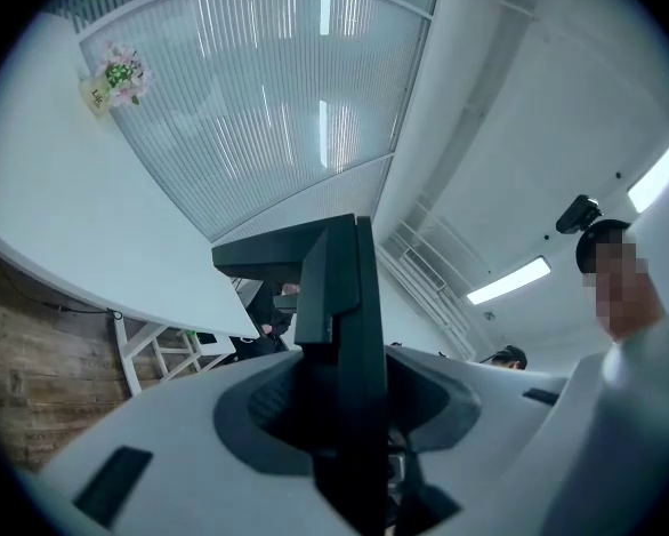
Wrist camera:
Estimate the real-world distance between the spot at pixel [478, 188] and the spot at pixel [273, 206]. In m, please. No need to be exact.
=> 2.22 m
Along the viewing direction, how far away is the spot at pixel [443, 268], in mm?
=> 2645 mm
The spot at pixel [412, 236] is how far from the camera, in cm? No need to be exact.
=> 287 cm
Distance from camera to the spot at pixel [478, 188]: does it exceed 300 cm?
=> No
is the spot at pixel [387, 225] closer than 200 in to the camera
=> Yes
